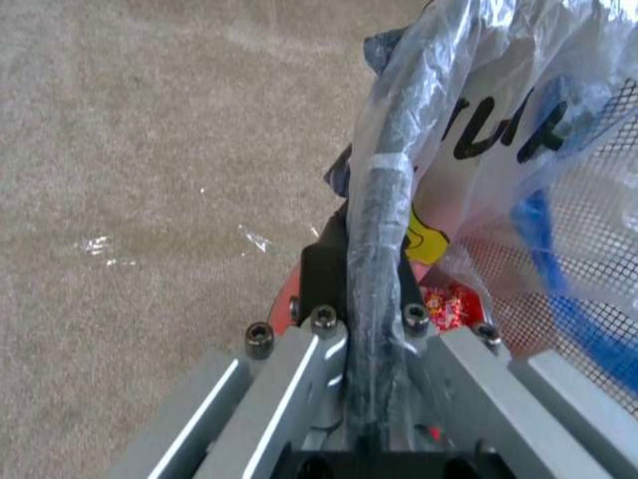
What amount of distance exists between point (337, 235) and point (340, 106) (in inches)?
21.24

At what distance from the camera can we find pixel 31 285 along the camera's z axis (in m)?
0.380

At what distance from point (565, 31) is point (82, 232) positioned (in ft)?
1.640

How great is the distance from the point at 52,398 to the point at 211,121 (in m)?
0.351

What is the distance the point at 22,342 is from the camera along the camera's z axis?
357mm

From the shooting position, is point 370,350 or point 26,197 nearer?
point 370,350

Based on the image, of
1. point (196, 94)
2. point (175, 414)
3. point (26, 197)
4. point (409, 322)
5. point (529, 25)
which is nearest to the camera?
point (175, 414)

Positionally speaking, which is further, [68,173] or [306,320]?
[68,173]

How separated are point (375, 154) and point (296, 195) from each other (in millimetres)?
423

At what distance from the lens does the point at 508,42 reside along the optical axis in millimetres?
119

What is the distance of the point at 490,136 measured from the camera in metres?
0.142

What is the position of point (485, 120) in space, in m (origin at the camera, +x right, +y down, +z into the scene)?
(0.071, -0.037, 0.137)

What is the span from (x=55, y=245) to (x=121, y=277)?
86mm

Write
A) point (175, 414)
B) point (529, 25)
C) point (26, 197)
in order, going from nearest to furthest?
point (175, 414) → point (529, 25) → point (26, 197)

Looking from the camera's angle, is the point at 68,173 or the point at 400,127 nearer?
the point at 400,127

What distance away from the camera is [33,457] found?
0.322 m

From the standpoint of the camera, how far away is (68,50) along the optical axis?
52.2cm

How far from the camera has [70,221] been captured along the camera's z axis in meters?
0.419

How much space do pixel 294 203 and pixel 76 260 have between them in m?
0.294

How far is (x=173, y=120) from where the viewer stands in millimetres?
520

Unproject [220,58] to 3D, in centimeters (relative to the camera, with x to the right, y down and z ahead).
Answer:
(-17.9, -24.6, 59.8)

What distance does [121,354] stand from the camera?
0.376 m

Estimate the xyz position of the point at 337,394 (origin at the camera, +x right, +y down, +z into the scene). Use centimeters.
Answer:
(0.6, 3.5, 9.6)
